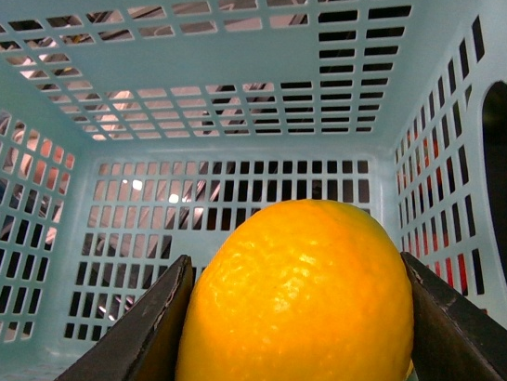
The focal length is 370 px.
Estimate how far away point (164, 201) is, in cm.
36.8
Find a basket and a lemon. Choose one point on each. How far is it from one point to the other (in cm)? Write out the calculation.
Basket: at (242, 70), depth ~ 27.3 cm
Lemon: at (302, 303), depth ~ 7.3 cm
Gap across the image ~ 11.1 cm
Depth gap = 27.3 - 7.3 = 20.0 cm
Straight-line distance = sqrt(gap across the image**2 + depth gap**2) = sqrt(11.1**2 + 20.0**2) = 22.9 cm
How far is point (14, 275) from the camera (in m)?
0.322
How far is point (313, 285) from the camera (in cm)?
7.4
